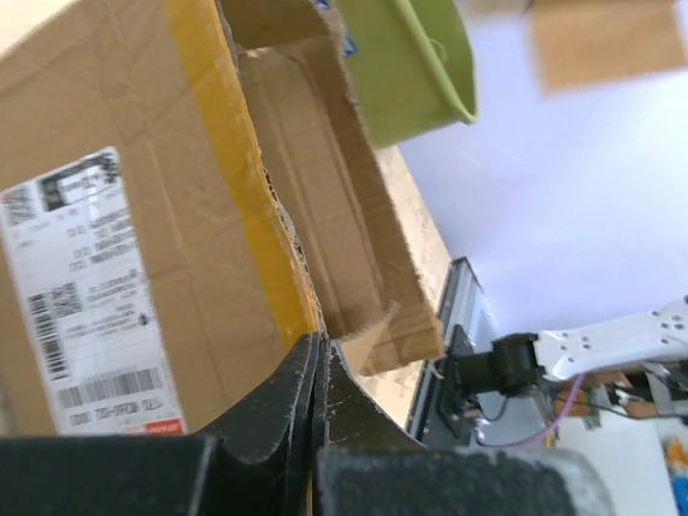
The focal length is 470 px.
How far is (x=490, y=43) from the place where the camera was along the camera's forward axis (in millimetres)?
745

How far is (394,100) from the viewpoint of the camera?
575 millimetres

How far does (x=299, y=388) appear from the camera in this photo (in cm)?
9.7

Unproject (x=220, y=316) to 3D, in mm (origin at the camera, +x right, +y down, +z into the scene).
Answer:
(-43, 20, 164)

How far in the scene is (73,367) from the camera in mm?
200

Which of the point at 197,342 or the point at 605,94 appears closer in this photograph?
the point at 197,342

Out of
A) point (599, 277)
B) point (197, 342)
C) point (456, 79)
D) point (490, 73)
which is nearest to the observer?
point (197, 342)

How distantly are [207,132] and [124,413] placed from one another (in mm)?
119

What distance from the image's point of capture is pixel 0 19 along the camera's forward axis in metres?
0.300

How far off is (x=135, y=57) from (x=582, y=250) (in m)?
0.885

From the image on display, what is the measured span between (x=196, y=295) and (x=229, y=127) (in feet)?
0.197

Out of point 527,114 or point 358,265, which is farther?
point 527,114

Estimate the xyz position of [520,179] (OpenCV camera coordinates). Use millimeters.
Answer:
(319, -142, 844)

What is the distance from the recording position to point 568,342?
2.069ft

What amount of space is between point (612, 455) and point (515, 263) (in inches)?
96.90

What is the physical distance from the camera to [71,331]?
19.9 cm

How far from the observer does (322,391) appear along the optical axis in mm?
97

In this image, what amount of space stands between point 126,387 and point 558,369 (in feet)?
1.948

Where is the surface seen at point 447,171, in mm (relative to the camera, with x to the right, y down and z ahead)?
(193, -162, 876)

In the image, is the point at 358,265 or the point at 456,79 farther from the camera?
the point at 456,79

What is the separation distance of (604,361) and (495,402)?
290 millimetres

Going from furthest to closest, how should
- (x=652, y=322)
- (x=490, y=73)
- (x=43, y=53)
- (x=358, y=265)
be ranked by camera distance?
(x=490, y=73), (x=652, y=322), (x=358, y=265), (x=43, y=53)

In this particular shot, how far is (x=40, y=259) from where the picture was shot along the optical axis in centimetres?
20.1
